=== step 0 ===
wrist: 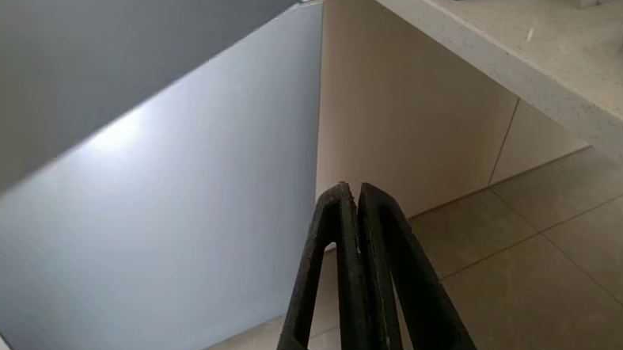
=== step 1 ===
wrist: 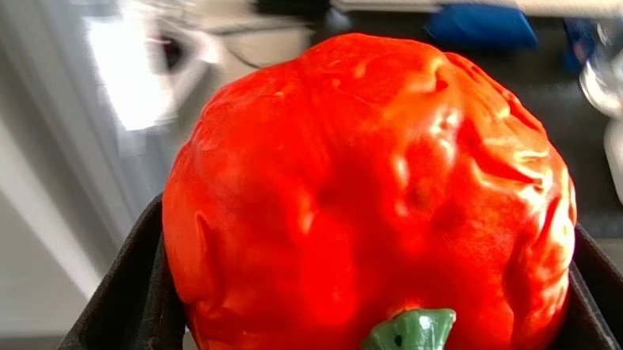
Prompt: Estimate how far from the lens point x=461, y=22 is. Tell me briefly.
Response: It's about 57.6cm away.

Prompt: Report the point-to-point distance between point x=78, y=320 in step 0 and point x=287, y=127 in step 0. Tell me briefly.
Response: Around 50.1cm.

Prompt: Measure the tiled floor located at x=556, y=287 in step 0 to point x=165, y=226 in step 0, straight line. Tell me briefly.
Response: The distance is about 100.0cm.

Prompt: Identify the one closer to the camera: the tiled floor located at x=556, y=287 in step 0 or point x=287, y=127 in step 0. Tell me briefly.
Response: That's point x=287, y=127 in step 0.

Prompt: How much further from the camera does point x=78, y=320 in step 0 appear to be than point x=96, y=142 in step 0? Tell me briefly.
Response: 17.9cm behind.

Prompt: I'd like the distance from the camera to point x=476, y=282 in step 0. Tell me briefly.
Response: The camera is 132.5cm from point x=476, y=282 in step 0.

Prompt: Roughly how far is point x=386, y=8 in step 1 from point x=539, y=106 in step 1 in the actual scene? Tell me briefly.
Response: Around 22.9cm.

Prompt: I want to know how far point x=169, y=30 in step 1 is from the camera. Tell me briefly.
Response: Close to 53.1cm.

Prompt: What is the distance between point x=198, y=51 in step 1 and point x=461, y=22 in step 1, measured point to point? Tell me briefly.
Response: The distance is about 28.3cm.

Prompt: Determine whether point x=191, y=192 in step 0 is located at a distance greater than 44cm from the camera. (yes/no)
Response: yes

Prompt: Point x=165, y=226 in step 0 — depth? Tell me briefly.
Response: I'd estimate 87.0cm.

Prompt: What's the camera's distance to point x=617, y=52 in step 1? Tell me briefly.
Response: It's about 53.3cm away.

